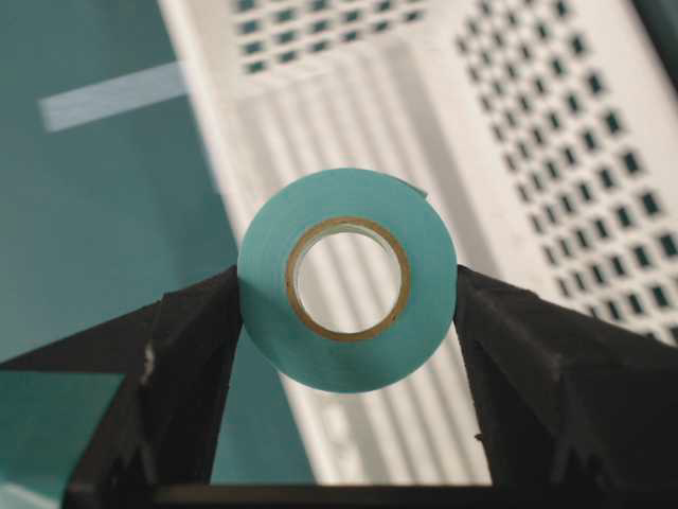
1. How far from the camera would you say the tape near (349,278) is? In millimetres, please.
324 millimetres.
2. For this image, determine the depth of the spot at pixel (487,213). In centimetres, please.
33.4 centimetres.
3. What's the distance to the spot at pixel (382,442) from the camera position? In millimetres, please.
311 millimetres.
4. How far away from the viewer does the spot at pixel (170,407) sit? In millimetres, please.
107 millimetres.
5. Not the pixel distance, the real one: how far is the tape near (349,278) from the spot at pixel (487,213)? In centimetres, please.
7.5 centimetres.
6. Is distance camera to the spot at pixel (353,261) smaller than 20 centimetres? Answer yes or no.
No.
